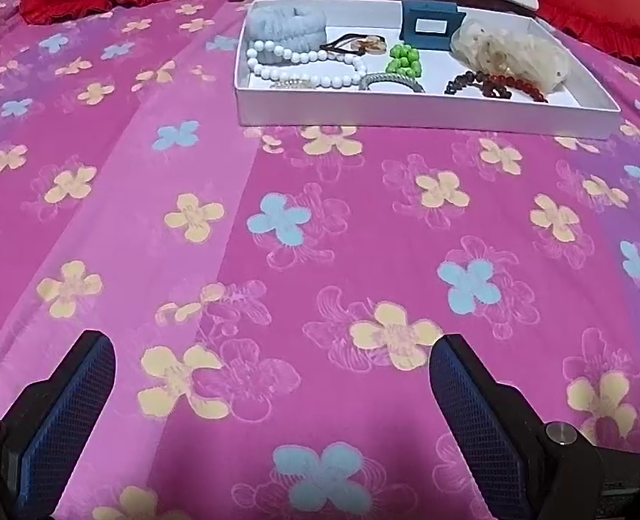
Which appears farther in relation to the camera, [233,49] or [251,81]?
[233,49]

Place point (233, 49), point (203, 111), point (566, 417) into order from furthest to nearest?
1. point (233, 49)
2. point (203, 111)
3. point (566, 417)

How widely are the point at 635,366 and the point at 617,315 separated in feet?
0.118

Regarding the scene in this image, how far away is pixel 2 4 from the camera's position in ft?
1.804

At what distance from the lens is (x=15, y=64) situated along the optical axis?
412mm

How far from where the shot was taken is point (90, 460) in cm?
17.5

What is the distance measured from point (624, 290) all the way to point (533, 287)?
0.237 feet

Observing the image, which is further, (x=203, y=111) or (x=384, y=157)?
(x=203, y=111)

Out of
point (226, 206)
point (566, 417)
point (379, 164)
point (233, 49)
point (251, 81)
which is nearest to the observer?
point (566, 417)

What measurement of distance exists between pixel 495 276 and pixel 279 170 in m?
0.157

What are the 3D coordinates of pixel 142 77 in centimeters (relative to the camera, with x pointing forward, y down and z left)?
(38.8, -17.6, 16.9)

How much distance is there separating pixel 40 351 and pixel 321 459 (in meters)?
0.155

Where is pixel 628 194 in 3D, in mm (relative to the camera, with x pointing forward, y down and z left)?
(308, -47, -256)

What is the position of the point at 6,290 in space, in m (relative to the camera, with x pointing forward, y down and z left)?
(0.228, 0.022, 0.189)

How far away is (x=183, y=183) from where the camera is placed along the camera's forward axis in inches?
11.52

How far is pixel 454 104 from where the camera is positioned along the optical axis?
0.322 m

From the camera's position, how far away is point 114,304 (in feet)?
0.754

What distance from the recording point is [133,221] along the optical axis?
268mm

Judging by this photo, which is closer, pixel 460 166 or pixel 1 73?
pixel 460 166

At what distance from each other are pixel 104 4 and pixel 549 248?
618 millimetres

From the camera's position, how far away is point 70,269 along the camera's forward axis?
24.2cm

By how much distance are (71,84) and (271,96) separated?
233mm

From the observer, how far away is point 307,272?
250 millimetres
